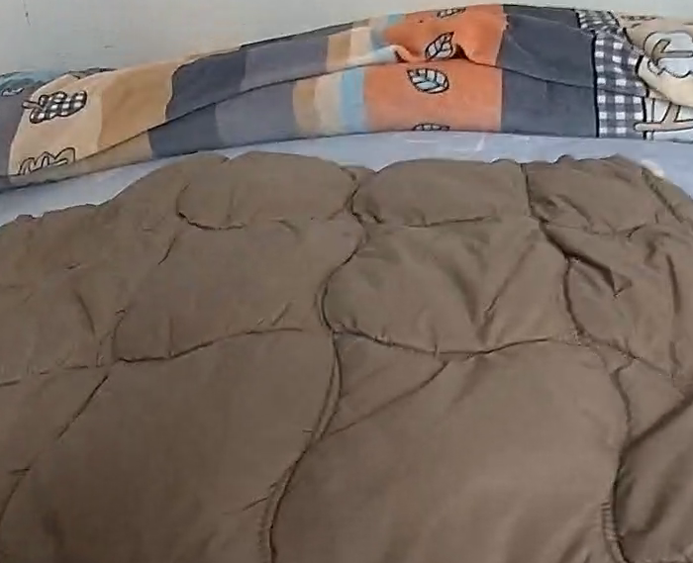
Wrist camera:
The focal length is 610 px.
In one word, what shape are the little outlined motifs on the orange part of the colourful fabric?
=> Leaf
Distance between the spot near x=425, y=74 and the brown quilted blanket near x=365, y=450 please
Report lengths in inches.
=> 26.2 in.
Checking: how far is the brown quilted blanket near x=365, y=450 from my camera right now? Report lengths in inches.
=> 6.6 in.
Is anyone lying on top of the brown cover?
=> No, nobody is lying on it.
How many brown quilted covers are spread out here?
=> There is one brown quilted cover.
Which is more close to camera, the surface at x=581, y=229 or the surface at x=93, y=42?
=> The surface at x=581, y=229.
What's the camera's distance to the surface at x=77, y=116? Report lengths in inches.
=> 33.6 in.
